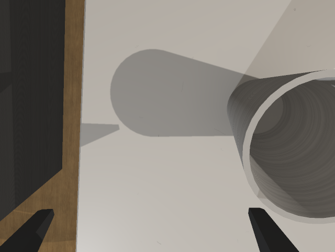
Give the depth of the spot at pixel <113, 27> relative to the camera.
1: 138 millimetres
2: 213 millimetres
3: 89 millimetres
2
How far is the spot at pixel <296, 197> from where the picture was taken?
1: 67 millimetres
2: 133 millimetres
2
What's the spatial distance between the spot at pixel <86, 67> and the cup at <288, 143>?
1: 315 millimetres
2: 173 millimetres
2
